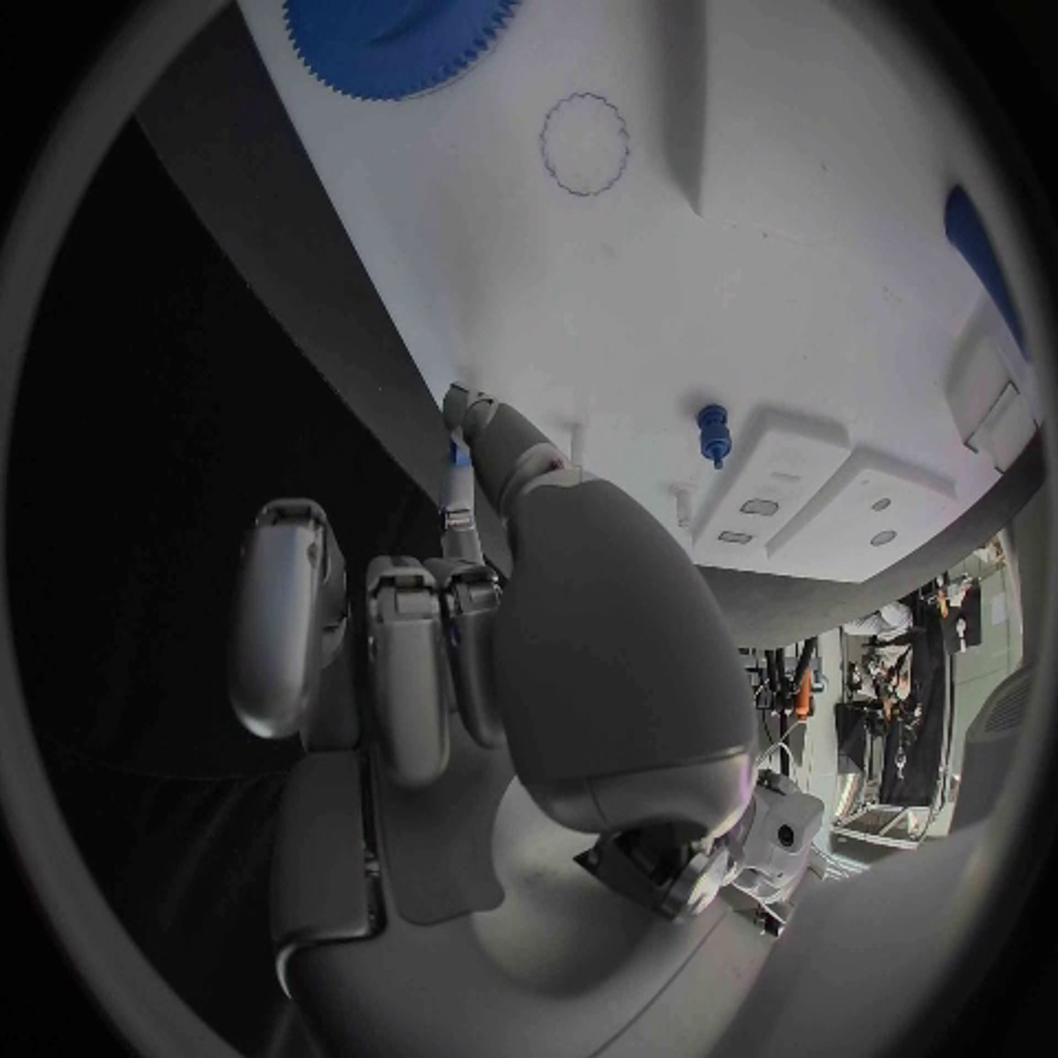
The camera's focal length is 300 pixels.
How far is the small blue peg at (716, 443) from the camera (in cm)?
10.8
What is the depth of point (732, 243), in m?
0.057
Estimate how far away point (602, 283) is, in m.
0.083
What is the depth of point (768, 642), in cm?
47.3
